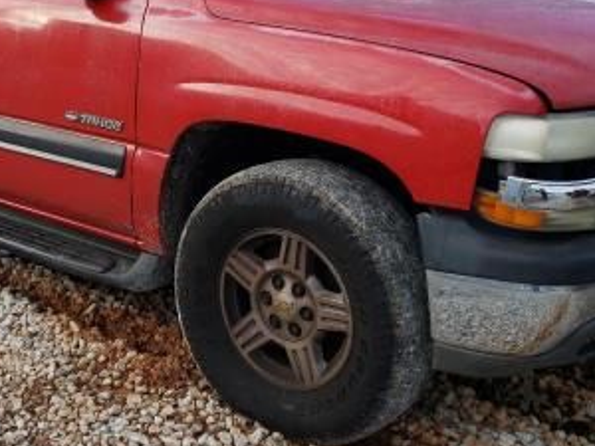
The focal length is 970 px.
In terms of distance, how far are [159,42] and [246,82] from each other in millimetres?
362

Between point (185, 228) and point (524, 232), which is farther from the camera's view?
point (185, 228)

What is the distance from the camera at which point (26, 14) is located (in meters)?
3.27

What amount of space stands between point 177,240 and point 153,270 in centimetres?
14

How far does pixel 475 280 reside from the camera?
2.52 m

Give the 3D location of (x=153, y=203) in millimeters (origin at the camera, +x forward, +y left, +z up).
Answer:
(3113, 464, 63)

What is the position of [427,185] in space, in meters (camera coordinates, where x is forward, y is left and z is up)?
(2.54, -0.33, 0.10)

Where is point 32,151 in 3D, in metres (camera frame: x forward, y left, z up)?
(3.40, 0.95, 0.25)

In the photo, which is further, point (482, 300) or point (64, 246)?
point (64, 246)

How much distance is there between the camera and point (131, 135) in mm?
3096

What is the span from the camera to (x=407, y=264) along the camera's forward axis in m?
2.61

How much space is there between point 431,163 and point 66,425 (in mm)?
1412

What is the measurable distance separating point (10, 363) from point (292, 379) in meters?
1.10

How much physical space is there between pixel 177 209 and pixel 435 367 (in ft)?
3.15

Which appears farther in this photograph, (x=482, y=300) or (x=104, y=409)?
(x=104, y=409)

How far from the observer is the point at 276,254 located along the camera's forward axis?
9.46 ft

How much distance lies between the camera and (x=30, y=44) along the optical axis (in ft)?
10.7

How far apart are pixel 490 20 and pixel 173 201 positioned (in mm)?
1116

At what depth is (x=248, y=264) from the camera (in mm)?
2897

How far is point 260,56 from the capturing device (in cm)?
277

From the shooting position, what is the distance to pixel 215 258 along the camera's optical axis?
2.91 metres
